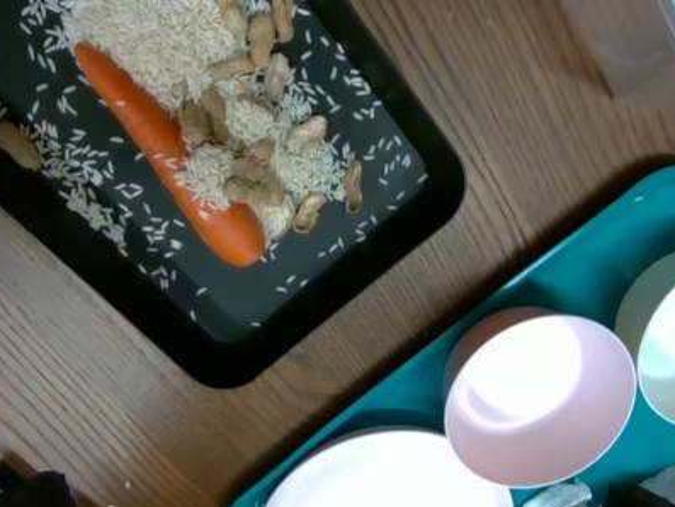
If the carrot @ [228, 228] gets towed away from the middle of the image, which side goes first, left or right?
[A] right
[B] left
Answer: [B] left
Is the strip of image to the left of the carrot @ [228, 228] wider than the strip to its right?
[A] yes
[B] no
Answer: [B] no
